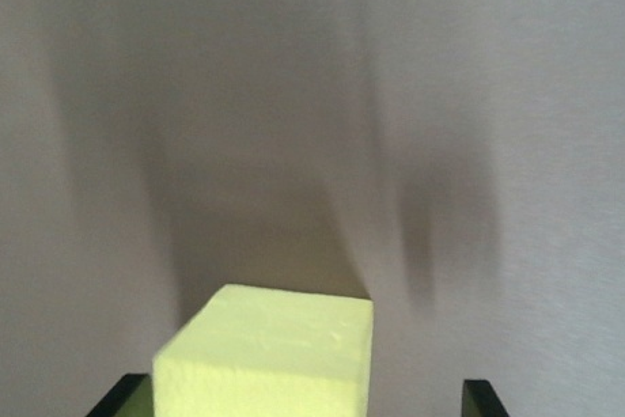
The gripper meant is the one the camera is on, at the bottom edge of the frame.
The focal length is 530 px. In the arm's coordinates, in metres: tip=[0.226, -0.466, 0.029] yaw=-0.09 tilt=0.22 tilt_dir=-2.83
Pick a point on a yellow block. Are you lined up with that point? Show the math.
Yellow block: pixel (260, 385)
Where the gripper would land: (308, 405)
Error right in the image ≈ -0.008 m
Error up in the image ≈ 0.017 m
Image right, in the arm's axes = (cos(yaw), sin(yaw)) = (cos(-0.09), sin(-0.09)) = (0.996, -0.090)
Image up, in the arm's axes = (-sin(yaw), cos(yaw)) = (0.090, 0.996)
Move = error right · image right + error up · image up = -0.008 · (0.996, -0.090) + 0.017 · (0.090, 0.996) = (-0.006, 0.018) m
New position = tip + move = (0.226, -0.466) + (-0.006, 0.018) = (0.220, -0.448) m
Distance to move = √((-0.006)² + 0.018²) = 0.019 m
Lined up (within 0.02 m)? 0.019 < 0.02, so yes
